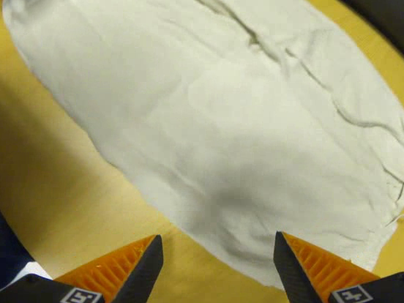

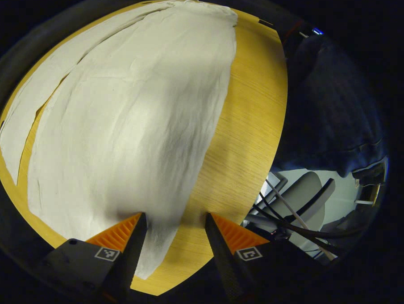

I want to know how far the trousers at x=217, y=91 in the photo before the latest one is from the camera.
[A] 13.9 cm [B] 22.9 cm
B

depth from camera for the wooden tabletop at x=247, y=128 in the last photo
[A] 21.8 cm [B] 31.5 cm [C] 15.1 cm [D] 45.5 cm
C

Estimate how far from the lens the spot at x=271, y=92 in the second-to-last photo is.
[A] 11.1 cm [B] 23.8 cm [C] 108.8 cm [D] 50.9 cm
B

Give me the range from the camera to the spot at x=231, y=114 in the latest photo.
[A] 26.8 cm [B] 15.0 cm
B

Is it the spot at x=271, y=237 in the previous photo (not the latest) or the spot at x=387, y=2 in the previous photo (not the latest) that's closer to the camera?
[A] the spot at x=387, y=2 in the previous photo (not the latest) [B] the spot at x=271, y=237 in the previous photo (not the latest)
B

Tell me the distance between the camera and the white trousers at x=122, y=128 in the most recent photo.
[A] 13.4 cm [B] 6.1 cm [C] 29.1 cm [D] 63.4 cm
A

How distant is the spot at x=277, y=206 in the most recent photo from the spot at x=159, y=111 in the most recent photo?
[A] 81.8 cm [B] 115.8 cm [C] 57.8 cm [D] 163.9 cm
C

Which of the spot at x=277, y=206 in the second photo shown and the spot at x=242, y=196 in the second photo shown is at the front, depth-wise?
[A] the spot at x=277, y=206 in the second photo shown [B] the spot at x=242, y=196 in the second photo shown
B

